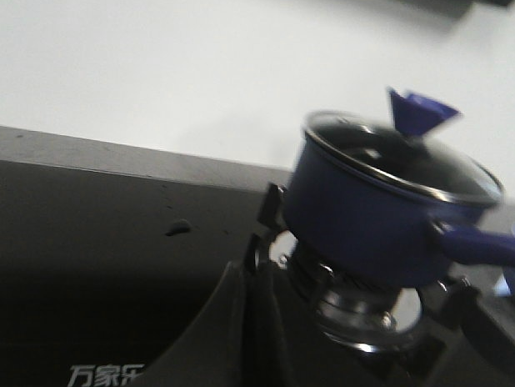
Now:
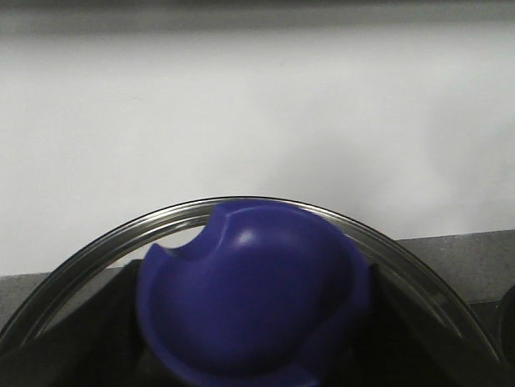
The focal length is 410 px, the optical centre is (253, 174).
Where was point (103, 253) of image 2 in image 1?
moved
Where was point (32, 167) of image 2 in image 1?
out of view
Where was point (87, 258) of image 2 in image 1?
moved
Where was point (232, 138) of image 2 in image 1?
[149, 28]
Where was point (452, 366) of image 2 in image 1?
on the gripper
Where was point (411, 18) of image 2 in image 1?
out of view
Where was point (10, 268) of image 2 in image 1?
out of view
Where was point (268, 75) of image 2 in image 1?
out of view
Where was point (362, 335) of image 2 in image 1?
on the gripper
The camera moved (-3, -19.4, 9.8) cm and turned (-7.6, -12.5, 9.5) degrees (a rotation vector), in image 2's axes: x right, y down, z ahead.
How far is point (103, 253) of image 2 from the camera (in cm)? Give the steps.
In image 1: it moved, so can't triangulate
Depth ≈ 17.2 cm
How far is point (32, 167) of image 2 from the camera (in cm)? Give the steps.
In image 1: out of view, so can't triangulate
Depth ≈ 38.7 cm
